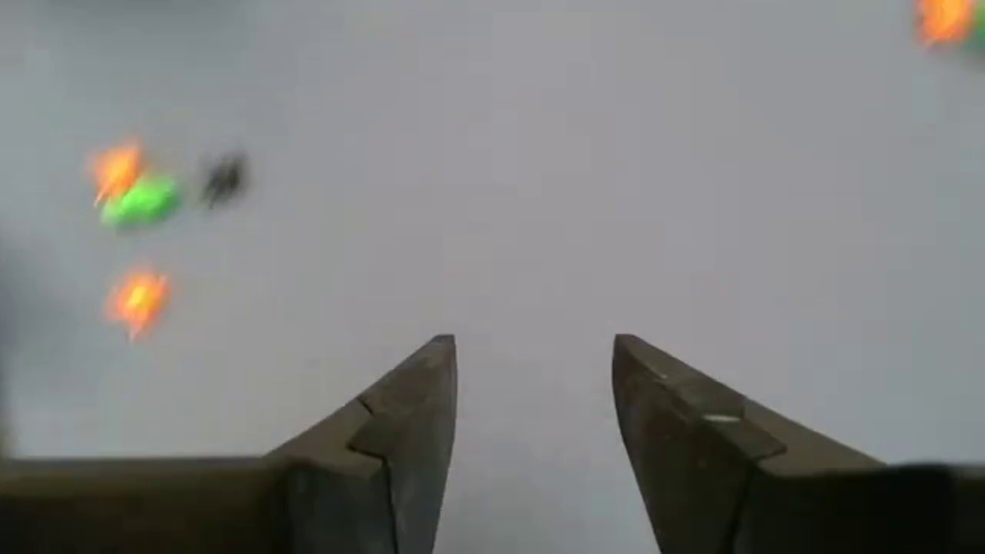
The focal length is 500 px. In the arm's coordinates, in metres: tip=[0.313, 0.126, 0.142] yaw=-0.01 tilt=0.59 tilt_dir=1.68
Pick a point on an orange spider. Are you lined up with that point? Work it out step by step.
Orange spider: pixel (139, 299)
Where the gripper would land: (534, 374)
Offset right in the picture ≈ -0.214 m
Offset up in the picture ≈ 0.039 m
Picture right, in the arm's axes = (cos(yaw), sin(yaw)) = (cos(-0.01), sin(-0.01)) = (1.000, -0.010)
Picture up, in the arm's axes = (-sin(yaw), cos(yaw)) = (0.010, 1.000)
Move = offset right * picture right + offset up * picture up = -0.214 * (1.000, -0.010) + 0.039 * (0.010, 1.000) = (-0.214, 0.041) m
New position = tip + move = (0.313, 0.126) + (-0.214, 0.041) = (0.099, 0.167) m
Length of the move = sqrt((-0.214)^2 + 0.041^2) = 0.218 m
Lined up (within 0.02 m)? 0.218 >= 0.02, so no
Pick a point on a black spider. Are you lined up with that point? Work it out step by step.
Black spider: pixel (227, 174)
Where the gripper would land: (534, 374)
Offset right in the picture ≈ -0.174 m
Offset up in the picture ≈ 0.111 m
Picture right, in the arm's axes = (cos(yaw), sin(yaw)) = (cos(-0.01), sin(-0.01)) = (1.000, -0.010)
Picture up, in the arm's axes = (-sin(yaw), cos(yaw)) = (0.010, 1.000)
Move = offset right * picture right + offset up * picture up = -0.174 * (1.000, -0.010) + 0.111 * (0.010, 1.000) = (-0.173, 0.113) m
New position = tip + move = (0.313, 0.126) + (-0.173, 0.113) = (0.140, 0.239) m
Length of the move = sqrt((-0.173)^2 + 0.113^2) = 0.207 m
Lined up (within 0.02 m)? 0.207 >= 0.02, so no
